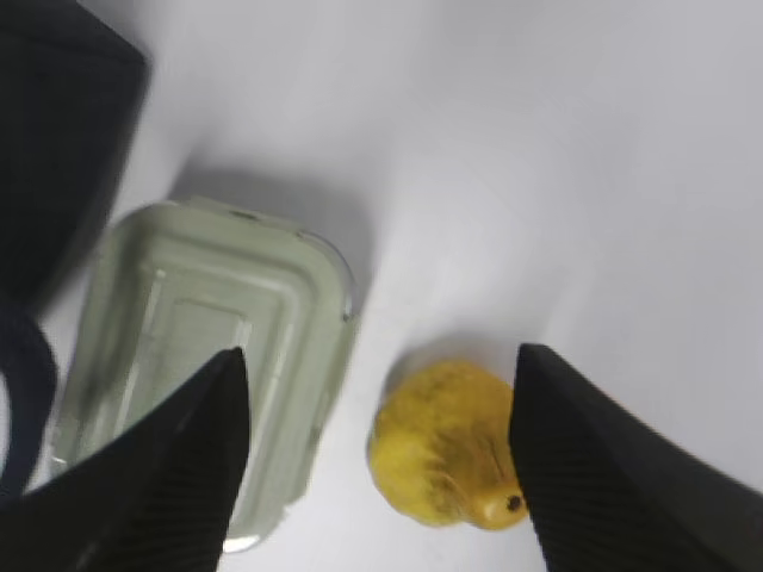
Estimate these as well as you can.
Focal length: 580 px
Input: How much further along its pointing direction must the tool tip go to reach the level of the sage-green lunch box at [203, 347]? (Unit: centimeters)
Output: ~9.8 cm
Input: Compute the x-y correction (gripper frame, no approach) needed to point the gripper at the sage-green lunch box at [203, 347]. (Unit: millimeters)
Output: 67 mm left, 52 mm down
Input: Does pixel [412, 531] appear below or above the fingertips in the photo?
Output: below
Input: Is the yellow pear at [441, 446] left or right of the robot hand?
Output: right
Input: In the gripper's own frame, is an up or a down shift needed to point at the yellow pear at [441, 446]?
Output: down
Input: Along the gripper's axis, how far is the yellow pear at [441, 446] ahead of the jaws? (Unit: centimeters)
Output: ~8.4 cm
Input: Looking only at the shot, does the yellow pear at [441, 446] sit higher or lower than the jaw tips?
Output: lower
